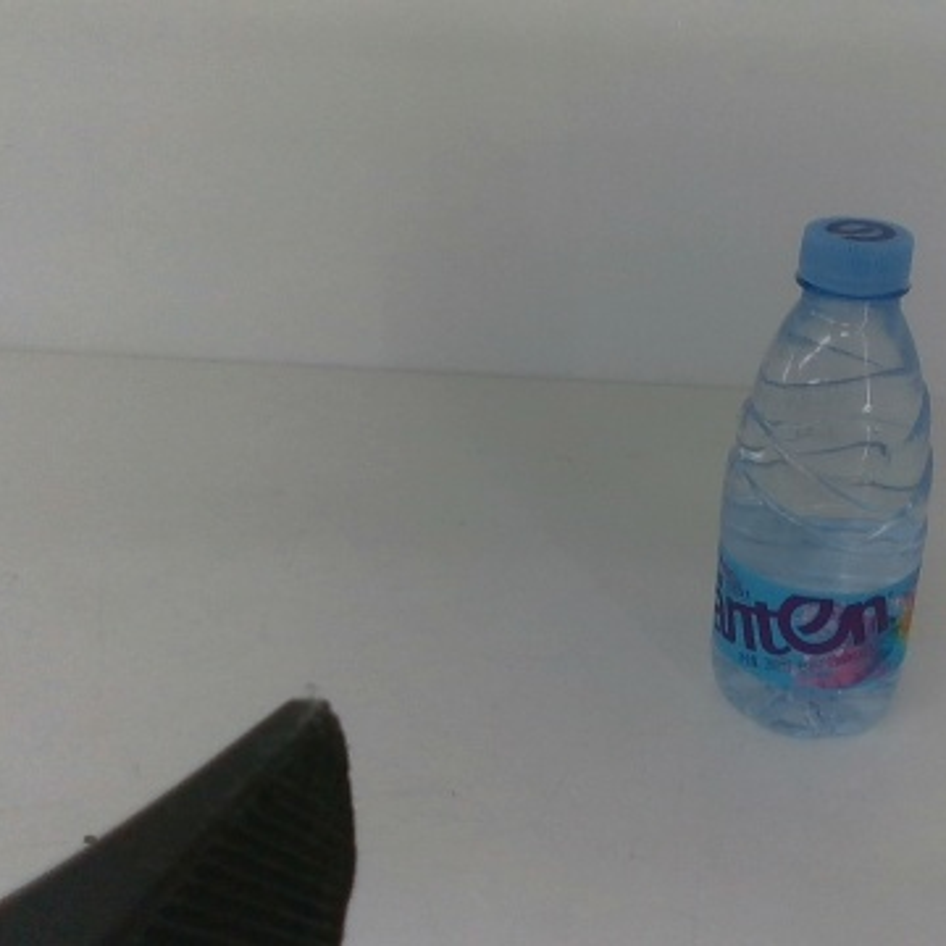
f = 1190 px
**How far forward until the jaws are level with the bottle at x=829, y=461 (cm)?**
approx. 23.1 cm

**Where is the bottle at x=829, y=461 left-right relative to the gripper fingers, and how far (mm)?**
45 mm to the right

